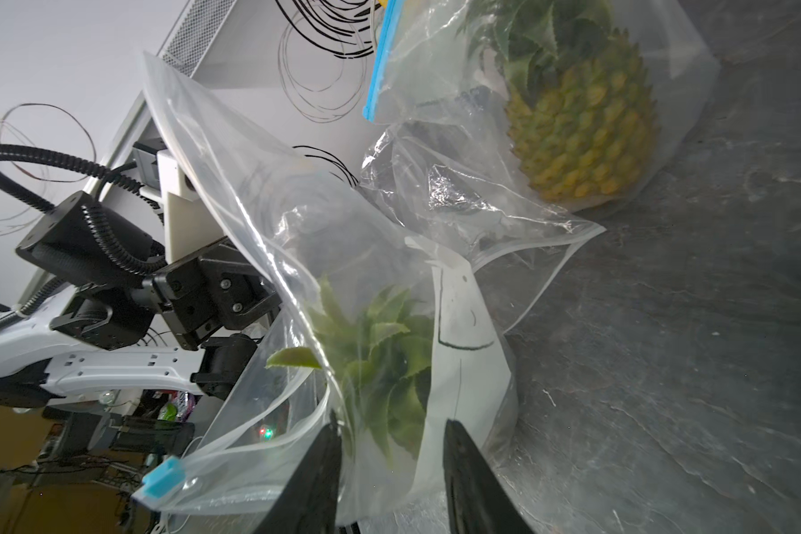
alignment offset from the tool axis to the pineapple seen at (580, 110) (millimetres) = right 140 / up 84
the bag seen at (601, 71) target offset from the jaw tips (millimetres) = right 145 / up 107 / forward 182
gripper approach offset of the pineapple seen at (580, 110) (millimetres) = 188
